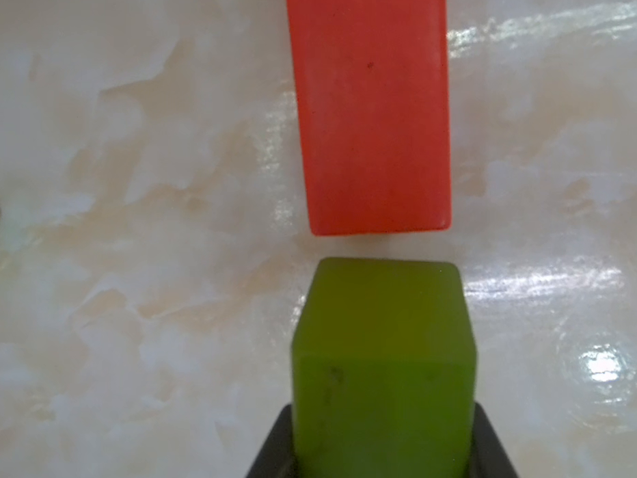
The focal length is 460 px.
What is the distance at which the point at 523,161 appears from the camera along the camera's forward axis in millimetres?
111

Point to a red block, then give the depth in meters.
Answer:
[371,60], 0.083 meters

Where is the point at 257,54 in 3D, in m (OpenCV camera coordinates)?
(-0.015, -0.044, 0.113)

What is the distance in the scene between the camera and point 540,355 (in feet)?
0.43

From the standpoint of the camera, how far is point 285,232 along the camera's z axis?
0.429 feet

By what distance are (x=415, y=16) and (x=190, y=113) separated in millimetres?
68

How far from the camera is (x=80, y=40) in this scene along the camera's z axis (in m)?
0.12

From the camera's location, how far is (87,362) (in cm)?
15.8

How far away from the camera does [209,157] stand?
12.6cm

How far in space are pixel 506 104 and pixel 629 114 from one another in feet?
0.10

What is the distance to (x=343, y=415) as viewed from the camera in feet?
0.26

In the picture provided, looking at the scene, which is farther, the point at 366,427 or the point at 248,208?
the point at 248,208

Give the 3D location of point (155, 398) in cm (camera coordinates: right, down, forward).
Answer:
(-4.9, 4.5, 15.9)

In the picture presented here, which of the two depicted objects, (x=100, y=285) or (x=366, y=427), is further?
(x=100, y=285)

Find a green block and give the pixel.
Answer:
(384, 330)

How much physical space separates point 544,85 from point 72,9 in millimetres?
119

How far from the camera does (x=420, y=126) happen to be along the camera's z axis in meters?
0.09

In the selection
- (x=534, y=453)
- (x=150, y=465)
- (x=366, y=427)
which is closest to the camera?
(x=366, y=427)

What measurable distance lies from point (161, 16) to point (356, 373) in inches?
3.67
